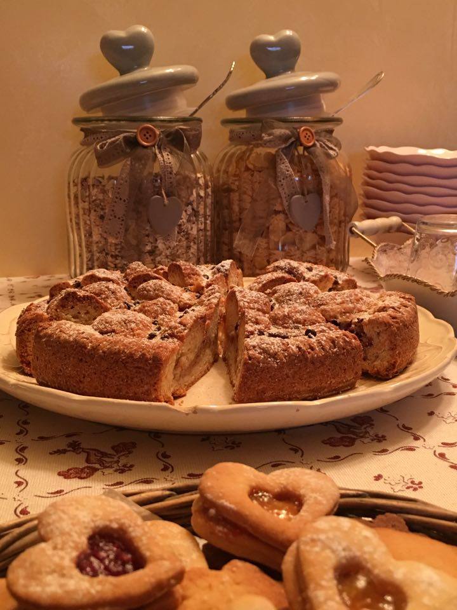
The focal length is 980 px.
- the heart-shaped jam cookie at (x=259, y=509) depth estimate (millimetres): 460
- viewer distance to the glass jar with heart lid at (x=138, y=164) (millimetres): 831
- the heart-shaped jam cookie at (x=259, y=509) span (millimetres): 70
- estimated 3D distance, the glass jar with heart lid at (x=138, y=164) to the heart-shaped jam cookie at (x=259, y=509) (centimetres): 43.8
